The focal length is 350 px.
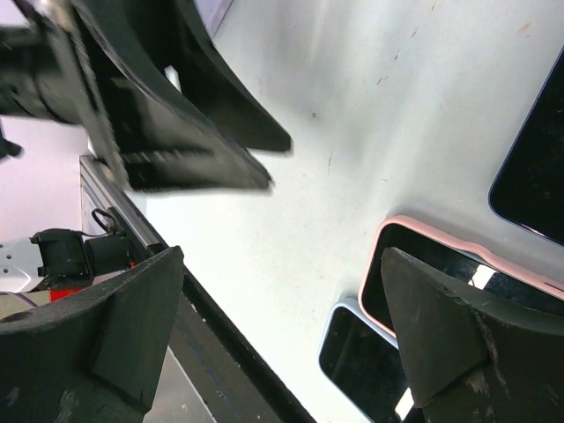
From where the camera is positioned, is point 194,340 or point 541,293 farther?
point 194,340

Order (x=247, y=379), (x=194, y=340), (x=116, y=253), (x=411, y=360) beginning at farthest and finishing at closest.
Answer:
(x=116, y=253) → (x=194, y=340) → (x=247, y=379) → (x=411, y=360)

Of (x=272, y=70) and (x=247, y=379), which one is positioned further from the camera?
(x=247, y=379)

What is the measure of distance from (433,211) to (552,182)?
0.060m

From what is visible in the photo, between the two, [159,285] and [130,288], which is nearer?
[130,288]

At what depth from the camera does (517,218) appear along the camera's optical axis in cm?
16.3

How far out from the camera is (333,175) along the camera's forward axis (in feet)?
0.825

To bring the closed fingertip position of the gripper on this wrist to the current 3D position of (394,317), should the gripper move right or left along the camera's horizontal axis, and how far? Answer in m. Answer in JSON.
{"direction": "right", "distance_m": 0.043}

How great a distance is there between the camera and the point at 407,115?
20.2cm

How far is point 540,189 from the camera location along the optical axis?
15.4cm

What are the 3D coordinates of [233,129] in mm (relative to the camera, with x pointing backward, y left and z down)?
(-229, 35, -56)

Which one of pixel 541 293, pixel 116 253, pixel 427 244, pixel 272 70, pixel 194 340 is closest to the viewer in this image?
pixel 541 293

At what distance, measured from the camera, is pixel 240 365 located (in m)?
0.387

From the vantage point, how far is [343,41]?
0.228 meters

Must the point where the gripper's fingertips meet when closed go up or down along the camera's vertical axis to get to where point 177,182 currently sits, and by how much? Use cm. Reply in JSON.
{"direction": "up", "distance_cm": 3.5}

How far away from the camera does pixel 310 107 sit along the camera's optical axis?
258 millimetres

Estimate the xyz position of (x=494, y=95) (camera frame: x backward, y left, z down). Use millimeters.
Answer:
(-168, -103, -58)

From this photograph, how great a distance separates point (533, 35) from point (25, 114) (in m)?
0.282

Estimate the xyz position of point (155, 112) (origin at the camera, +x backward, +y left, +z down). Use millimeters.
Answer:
(-178, 68, -53)

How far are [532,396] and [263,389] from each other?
342mm

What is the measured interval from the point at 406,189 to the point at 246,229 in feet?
0.581

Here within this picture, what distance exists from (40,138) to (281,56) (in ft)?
2.114

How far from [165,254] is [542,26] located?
0.187 meters

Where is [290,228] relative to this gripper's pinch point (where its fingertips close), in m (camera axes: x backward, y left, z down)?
(-0.145, -0.005, -0.004)

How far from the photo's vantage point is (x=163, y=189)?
19.7 centimetres

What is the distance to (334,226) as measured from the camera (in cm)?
25.8

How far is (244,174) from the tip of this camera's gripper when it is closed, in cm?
6.0
